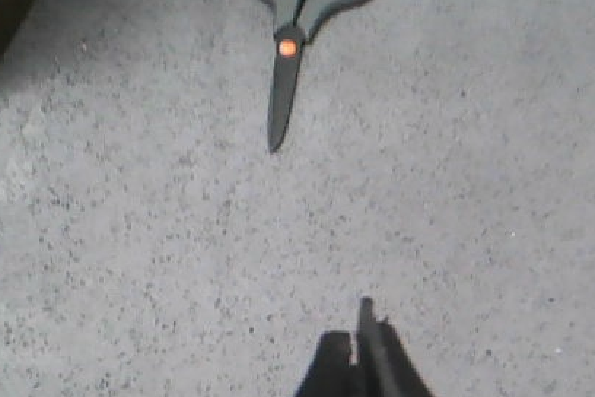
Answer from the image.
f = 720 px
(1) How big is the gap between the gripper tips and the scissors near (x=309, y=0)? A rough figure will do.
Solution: 0.38 m
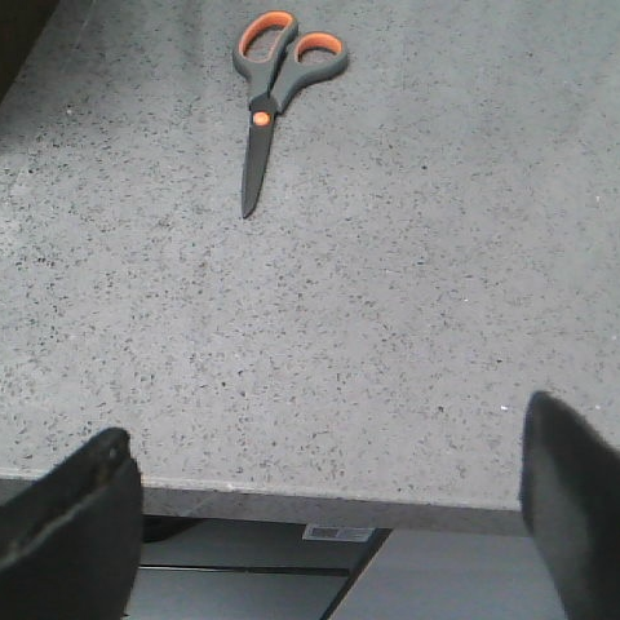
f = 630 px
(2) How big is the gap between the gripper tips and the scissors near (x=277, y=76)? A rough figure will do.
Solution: 0.37 m
